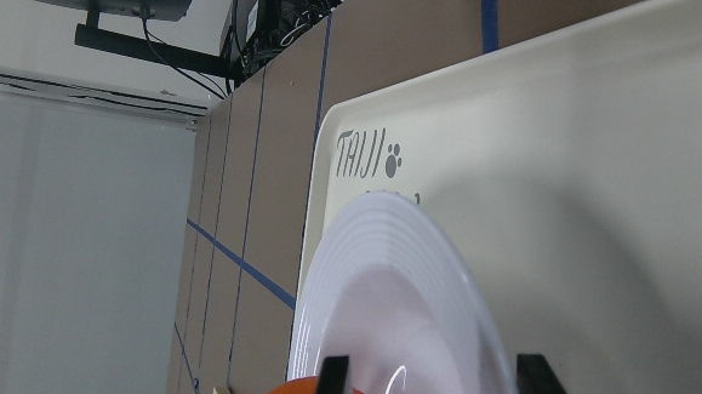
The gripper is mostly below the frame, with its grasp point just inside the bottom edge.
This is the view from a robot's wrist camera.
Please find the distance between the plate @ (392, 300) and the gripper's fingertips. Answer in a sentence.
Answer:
From the fingertips, the distance to the plate @ (392, 300) comes to 85 mm.
